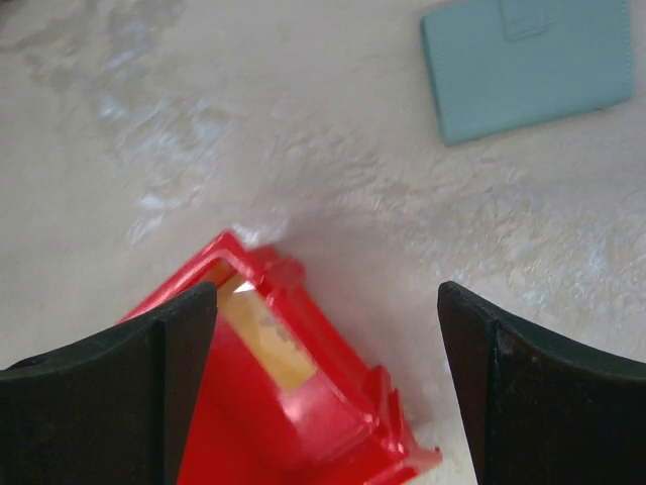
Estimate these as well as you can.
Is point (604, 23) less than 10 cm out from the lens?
No.
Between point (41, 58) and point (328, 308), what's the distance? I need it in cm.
27.4 cm.
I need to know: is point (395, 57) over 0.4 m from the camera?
No.
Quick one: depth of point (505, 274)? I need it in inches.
9.9 in.
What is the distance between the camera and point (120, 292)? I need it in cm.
28.8 cm.
